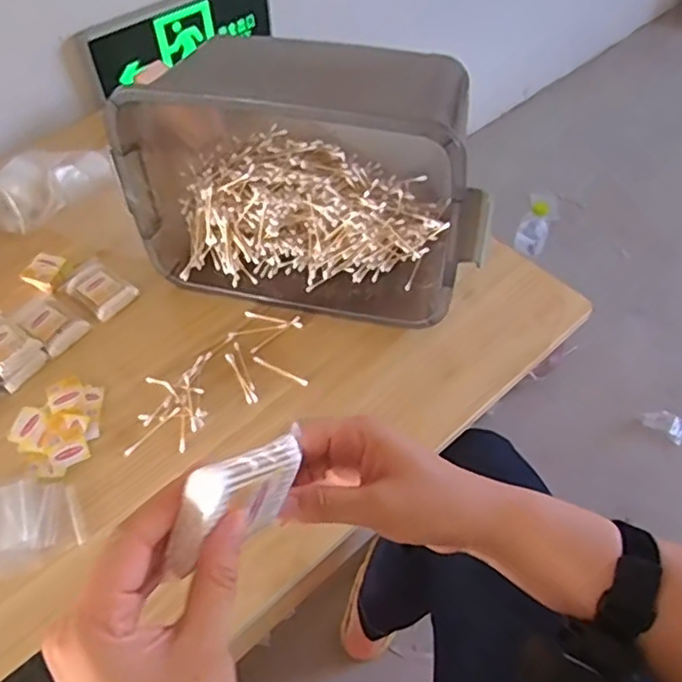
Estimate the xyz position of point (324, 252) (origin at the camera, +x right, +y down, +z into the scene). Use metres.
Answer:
(-0.020, -0.108, 0.807)

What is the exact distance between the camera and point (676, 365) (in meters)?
1.460

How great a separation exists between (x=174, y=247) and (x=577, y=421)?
883mm

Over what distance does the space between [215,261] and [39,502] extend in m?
0.344

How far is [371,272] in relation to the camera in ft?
2.649

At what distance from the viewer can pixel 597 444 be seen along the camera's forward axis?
4.204 ft

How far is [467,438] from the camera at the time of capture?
0.727 metres

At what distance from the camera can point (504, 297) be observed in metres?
0.778

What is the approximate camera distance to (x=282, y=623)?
1.049 meters

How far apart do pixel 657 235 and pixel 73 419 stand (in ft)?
4.454

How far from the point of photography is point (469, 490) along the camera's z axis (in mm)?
359

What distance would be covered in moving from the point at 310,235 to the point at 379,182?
0.349 ft

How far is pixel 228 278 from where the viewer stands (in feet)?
2.636

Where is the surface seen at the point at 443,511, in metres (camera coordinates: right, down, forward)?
(0.057, 0.094, 0.351)

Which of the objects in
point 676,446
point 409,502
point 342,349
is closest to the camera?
point 409,502

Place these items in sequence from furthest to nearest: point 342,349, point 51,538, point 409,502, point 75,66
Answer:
1. point 75,66
2. point 342,349
3. point 51,538
4. point 409,502

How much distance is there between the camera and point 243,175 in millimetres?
802

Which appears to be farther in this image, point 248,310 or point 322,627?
point 322,627

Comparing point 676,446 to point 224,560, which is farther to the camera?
point 676,446

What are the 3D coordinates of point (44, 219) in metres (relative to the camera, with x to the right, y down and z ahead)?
(-0.400, -0.164, 0.889)

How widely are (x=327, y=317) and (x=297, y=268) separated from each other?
81 mm

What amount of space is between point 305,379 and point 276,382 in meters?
0.032

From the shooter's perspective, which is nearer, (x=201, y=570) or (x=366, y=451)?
(x=201, y=570)
